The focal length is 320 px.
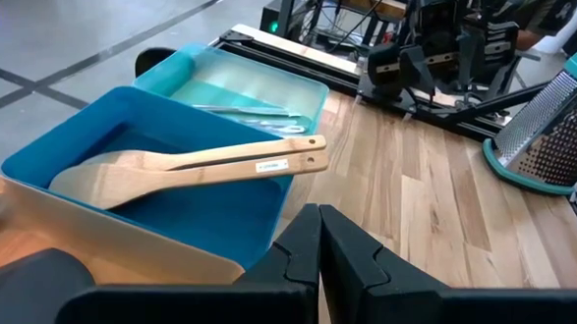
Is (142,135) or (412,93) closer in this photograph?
(142,135)

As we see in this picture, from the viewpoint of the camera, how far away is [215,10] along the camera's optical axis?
3.43m

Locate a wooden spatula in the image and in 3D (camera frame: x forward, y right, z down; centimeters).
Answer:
(183, 178), at (35.6, -11.8, 1.8)

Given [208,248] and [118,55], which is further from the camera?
[118,55]

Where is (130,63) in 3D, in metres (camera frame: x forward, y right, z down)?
(2.295, -1.140, -0.711)

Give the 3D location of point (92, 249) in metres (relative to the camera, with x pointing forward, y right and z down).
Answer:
(0.307, -0.191, 0.086)

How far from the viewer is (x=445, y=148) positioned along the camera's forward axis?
61.8 centimetres

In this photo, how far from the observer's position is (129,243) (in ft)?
0.95

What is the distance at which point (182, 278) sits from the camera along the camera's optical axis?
0.29 m

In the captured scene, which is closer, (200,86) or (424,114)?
(200,86)

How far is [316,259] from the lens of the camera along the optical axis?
2.68 inches

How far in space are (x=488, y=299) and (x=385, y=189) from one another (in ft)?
1.56

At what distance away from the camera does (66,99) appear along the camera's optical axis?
1.86m

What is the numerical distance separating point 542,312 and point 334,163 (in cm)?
48.0

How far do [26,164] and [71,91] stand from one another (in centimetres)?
197.7

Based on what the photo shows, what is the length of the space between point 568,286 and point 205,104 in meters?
0.59

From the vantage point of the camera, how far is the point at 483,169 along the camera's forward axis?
1.947ft

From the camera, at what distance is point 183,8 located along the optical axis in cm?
327.8
